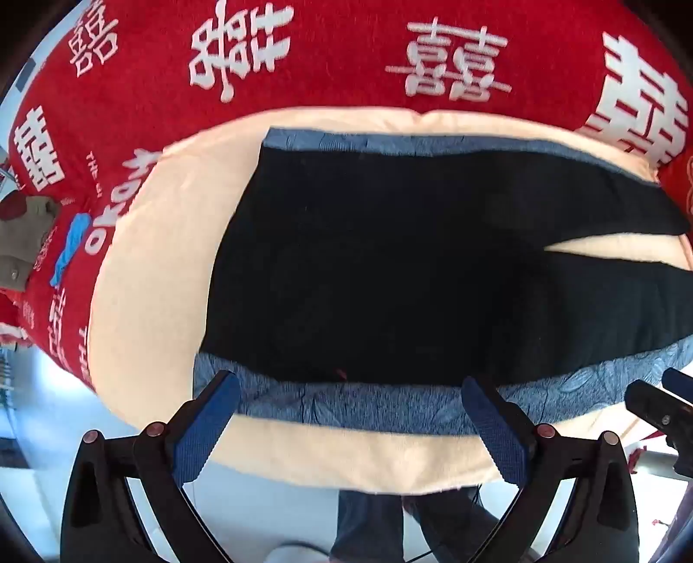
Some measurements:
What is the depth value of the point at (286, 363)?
approximately 0.228 m

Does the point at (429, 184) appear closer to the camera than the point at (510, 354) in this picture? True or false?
false

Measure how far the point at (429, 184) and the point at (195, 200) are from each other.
approximately 0.370 m

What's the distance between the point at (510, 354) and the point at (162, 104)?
approximately 0.726 m

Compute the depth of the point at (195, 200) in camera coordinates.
approximately 0.383 m

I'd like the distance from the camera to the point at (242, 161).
approximately 0.395 m

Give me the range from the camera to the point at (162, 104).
approximately 0.361 m

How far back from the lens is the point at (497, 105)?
approximately 0.334 m

